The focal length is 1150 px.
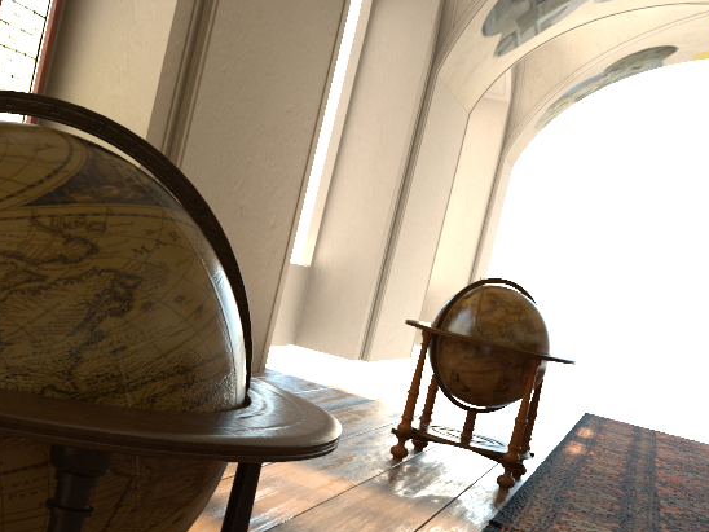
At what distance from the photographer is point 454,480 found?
7895 millimetres

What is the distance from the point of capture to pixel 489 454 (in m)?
8.08

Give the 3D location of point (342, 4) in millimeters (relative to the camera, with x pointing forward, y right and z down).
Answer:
(11731, -132, -2630)

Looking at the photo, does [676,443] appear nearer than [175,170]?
No

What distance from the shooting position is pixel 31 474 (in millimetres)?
1665

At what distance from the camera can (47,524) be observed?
1706 millimetres

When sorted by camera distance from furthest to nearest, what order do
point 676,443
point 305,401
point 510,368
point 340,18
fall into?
1. point 676,443
2. point 340,18
3. point 510,368
4. point 305,401

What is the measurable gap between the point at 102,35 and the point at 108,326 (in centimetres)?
720

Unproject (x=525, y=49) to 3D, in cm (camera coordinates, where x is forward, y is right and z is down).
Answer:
(1938, 282, -356)

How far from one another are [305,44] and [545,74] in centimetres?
1312

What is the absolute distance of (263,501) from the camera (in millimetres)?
5819

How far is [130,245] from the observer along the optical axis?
181cm

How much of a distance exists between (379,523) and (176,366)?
4330 millimetres

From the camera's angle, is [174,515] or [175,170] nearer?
[174,515]

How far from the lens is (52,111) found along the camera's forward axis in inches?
80.9

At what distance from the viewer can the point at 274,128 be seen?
10.7m

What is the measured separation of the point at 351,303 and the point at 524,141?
10.1 meters

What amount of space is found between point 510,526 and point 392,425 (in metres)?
3.56

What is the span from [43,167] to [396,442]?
7.52 meters

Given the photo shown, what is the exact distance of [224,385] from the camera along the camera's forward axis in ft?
6.34

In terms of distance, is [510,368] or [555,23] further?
[555,23]

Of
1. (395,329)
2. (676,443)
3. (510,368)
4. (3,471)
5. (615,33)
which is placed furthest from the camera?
(615,33)

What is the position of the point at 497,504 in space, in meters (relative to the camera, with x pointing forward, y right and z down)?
(7.39, 0.92, 1.53)
